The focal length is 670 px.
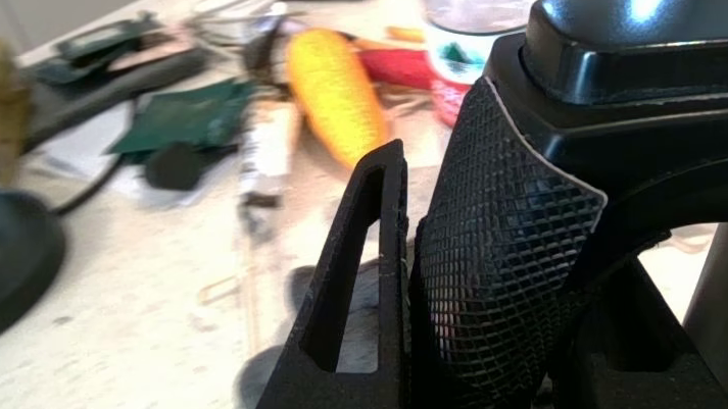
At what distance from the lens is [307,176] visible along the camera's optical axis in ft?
1.421

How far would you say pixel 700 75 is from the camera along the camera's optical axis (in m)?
0.077

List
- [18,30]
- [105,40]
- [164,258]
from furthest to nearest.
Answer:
1. [18,30]
2. [105,40]
3. [164,258]

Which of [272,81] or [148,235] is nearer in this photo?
[148,235]

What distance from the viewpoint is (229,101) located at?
1.563 ft

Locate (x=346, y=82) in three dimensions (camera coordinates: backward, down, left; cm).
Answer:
(-43.8, -8.1, 1.1)

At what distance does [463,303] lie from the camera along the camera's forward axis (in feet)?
0.305

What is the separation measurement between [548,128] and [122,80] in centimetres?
53.2

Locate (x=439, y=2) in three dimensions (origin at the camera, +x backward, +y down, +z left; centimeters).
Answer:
(-30.2, -9.3, -3.5)

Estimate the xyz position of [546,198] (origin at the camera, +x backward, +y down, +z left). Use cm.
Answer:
(-7.9, -0.1, -2.2)

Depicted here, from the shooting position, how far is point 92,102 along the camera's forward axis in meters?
0.538

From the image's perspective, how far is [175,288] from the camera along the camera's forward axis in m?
0.372

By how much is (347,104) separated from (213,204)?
0.106m

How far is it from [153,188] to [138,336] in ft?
0.362

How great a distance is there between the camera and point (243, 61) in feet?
1.703

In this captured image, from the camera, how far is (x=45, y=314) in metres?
0.375

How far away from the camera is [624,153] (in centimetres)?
7.6

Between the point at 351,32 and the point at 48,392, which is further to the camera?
the point at 351,32

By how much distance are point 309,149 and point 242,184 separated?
7.1 centimetres

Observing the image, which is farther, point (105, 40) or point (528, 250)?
point (105, 40)

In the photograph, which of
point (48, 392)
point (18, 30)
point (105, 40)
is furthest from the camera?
point (18, 30)

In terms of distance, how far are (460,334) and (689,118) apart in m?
0.043
